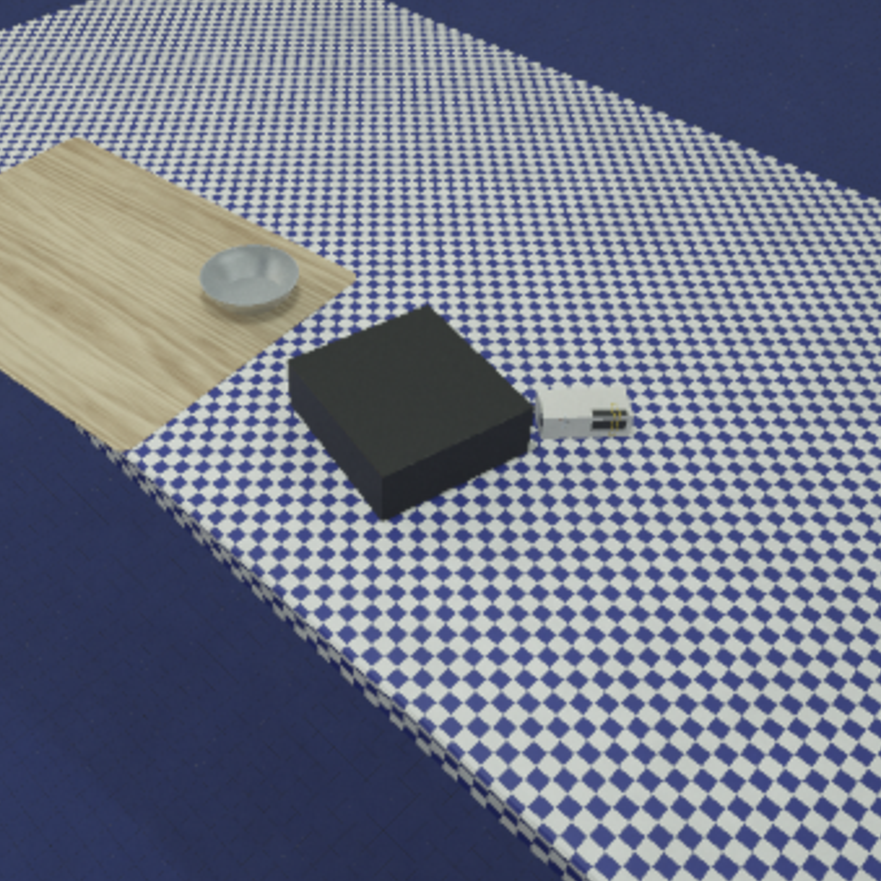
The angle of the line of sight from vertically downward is 43°.
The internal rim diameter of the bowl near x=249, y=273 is 8 centimetres.
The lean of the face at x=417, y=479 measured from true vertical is 0°.
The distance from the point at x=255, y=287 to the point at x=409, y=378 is 21 centimetres.
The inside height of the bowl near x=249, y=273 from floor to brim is 2 centimetres.
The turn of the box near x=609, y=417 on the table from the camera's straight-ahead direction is 82°.
